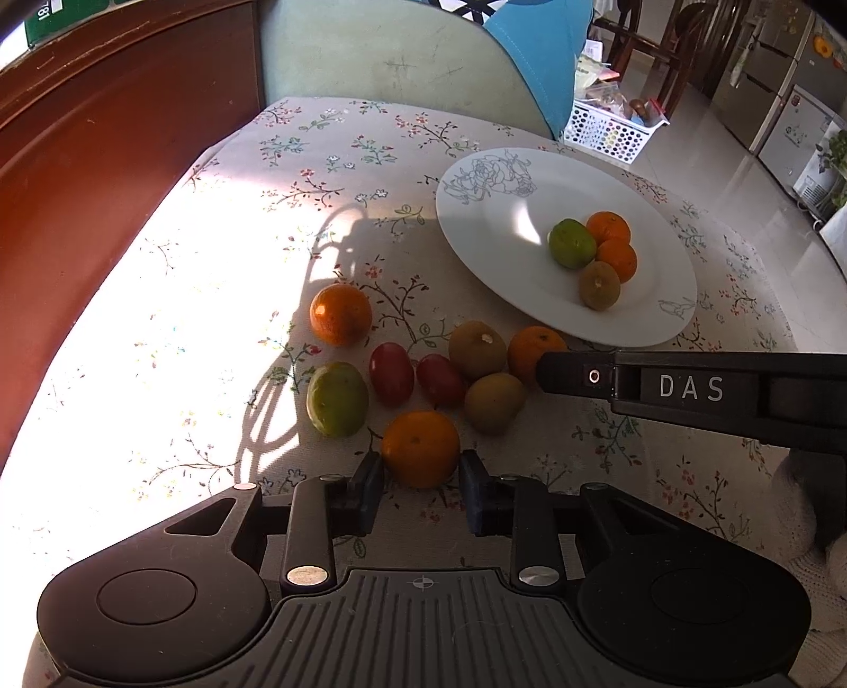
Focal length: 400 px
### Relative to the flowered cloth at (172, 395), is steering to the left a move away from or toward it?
toward

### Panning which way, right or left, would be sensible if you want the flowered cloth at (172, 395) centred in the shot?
left

